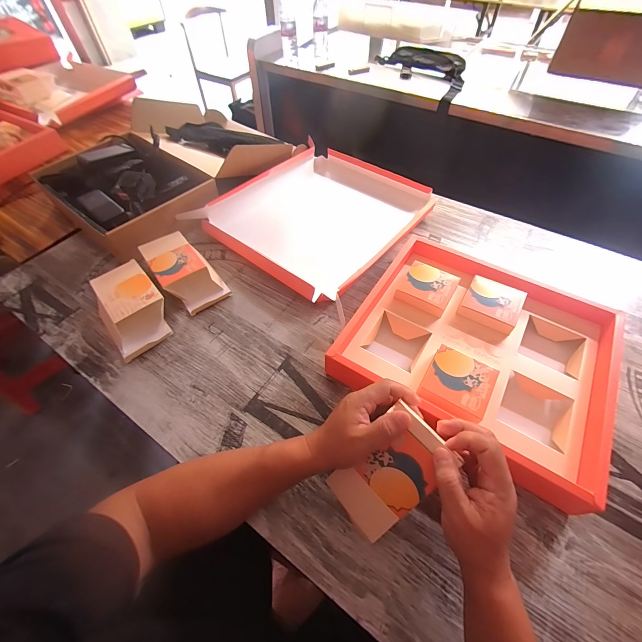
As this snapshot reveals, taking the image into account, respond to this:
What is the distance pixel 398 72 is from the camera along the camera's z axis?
1.070 metres

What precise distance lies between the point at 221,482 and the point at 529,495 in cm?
38.5

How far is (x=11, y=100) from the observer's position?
3.453 feet

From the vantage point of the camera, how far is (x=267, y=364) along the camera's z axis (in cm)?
51.3

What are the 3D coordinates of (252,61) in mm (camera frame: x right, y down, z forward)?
(-260, -987, 1178)

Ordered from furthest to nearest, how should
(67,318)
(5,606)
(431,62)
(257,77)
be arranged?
(257,77) → (431,62) → (67,318) → (5,606)

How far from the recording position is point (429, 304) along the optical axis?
0.523m

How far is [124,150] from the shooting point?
803 millimetres

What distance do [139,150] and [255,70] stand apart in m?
0.699

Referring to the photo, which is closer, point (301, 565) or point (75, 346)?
point (301, 565)

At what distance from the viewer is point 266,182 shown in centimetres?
77.3

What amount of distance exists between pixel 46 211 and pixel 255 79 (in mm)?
936

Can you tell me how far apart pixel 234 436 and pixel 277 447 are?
11.1 centimetres

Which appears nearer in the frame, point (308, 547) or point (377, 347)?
point (308, 547)

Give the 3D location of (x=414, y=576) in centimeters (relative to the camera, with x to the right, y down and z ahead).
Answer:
(10.7, 29.1, 35.4)

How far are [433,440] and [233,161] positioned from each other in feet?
2.272

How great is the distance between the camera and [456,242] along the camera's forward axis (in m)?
0.683

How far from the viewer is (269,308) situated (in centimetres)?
58.2

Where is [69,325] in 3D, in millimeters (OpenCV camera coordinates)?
(-459, 9, 565)

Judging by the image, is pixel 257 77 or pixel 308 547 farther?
pixel 257 77

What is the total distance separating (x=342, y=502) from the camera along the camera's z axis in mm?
383

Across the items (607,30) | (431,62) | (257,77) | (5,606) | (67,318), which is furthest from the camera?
(257,77)

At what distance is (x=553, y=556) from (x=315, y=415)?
0.325 m
